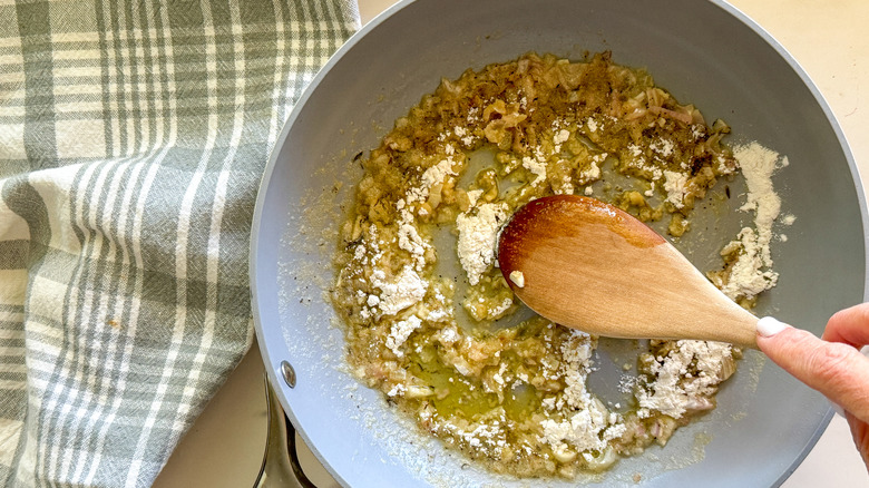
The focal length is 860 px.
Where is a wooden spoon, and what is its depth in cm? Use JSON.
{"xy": [612, 275], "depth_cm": 36.1}
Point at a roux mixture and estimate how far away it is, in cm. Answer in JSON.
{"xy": [462, 291], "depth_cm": 39.9}
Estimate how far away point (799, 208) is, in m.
0.376
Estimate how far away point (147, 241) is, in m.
0.371
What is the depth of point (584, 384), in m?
0.394
